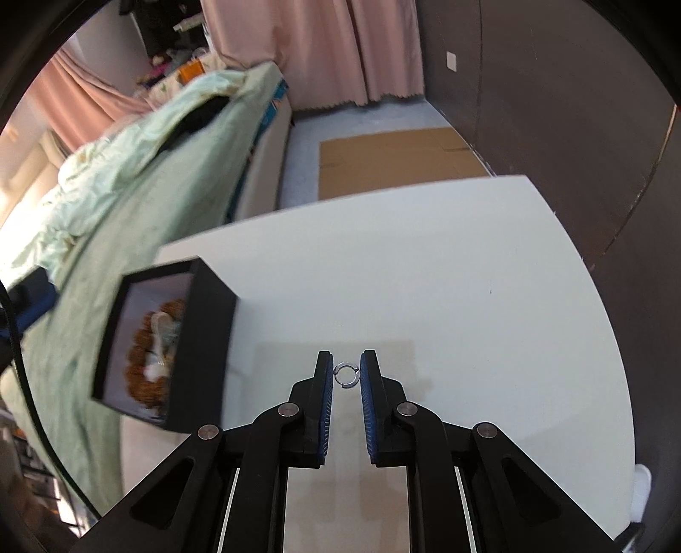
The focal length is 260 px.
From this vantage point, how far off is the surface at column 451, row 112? 38 inches
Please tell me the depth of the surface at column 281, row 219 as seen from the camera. 10 inches
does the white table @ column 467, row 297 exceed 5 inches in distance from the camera yes
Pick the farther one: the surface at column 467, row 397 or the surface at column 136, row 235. the surface at column 136, row 235
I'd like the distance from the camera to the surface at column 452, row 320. 7 inches
